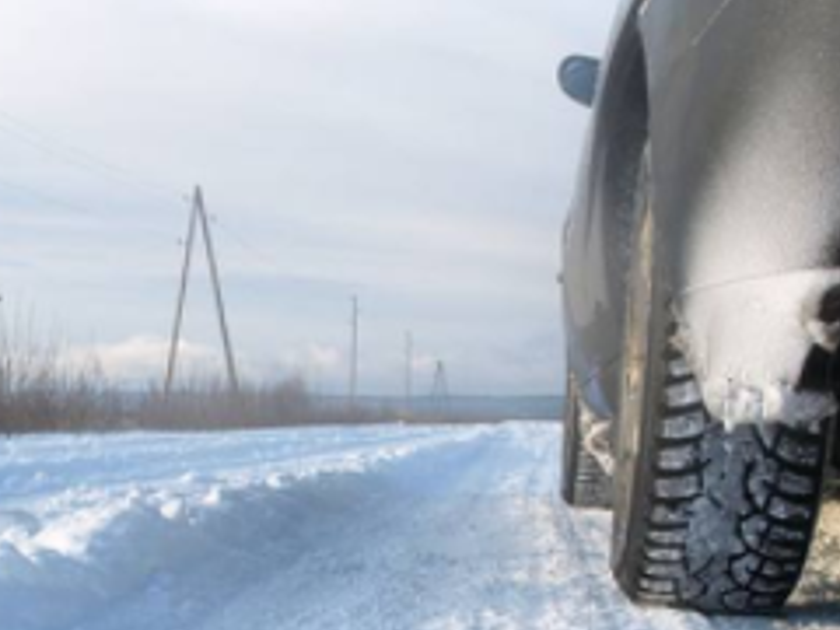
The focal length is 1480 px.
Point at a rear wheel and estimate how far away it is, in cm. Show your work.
Position in the image: (701, 474)
Opposite edges: (645, 159), (747, 614)
Size in pixels = √((747 − 645)² + (614 − 159)²) = 466 px
Physical size ≈ 49.1 cm
Depth = focal length × physical size ÷ size in pixels = 1480 × 49.1 ÷ 466 = 155.9 cm
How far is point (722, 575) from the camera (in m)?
1.62
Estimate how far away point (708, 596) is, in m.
1.65
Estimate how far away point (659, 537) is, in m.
1.60
